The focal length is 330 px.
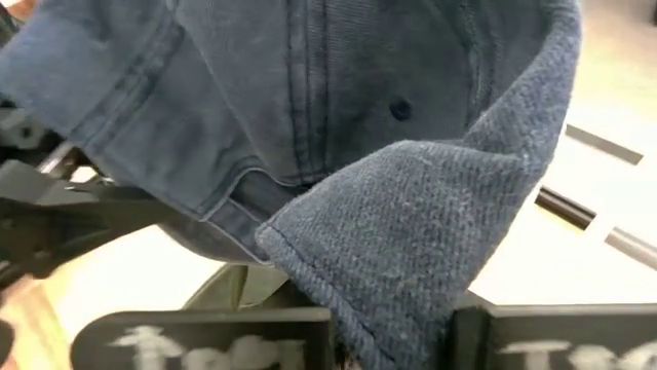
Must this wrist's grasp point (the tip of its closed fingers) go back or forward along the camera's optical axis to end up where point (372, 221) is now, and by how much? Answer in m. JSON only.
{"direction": "back", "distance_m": 0.035}

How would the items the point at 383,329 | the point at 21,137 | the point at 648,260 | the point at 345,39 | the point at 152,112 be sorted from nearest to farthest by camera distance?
the point at 383,329 → the point at 345,39 → the point at 152,112 → the point at 21,137 → the point at 648,260

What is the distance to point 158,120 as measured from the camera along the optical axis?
0.506ft

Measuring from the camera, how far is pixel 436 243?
7.0 centimetres

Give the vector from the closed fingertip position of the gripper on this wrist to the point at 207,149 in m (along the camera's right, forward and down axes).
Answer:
(-0.068, 0.053, -0.035)

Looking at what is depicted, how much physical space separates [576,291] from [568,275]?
0.018 m

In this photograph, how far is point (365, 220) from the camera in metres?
0.075

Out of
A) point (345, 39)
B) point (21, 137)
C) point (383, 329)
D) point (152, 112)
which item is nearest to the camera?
point (383, 329)

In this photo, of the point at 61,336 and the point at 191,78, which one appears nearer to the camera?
the point at 191,78

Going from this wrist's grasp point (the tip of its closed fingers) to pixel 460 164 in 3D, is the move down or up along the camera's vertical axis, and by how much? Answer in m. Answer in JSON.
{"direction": "up", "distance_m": 0.023}

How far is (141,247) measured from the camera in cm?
47.8

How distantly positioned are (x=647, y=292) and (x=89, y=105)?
53.6 cm

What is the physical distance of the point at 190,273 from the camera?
446 mm

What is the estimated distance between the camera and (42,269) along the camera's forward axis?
0.542 ft

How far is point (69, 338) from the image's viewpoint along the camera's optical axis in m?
0.414

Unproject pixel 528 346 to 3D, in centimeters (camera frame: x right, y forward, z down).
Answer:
(2.2, 3.6, 1.8)

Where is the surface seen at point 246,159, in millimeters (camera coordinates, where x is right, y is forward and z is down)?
(-39, 164, -12)

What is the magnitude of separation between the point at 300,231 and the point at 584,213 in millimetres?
485

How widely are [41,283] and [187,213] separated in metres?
0.462

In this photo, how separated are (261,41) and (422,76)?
0.217 ft

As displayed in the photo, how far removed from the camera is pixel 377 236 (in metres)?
0.073

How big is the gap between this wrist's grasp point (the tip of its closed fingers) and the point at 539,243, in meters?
0.403

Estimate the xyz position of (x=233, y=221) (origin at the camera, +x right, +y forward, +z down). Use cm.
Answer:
(-4.7, 16.9, 1.9)

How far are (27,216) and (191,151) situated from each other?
7.9cm

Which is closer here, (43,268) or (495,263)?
(43,268)

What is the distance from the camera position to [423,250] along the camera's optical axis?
0.230 feet

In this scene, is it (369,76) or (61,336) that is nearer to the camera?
(369,76)
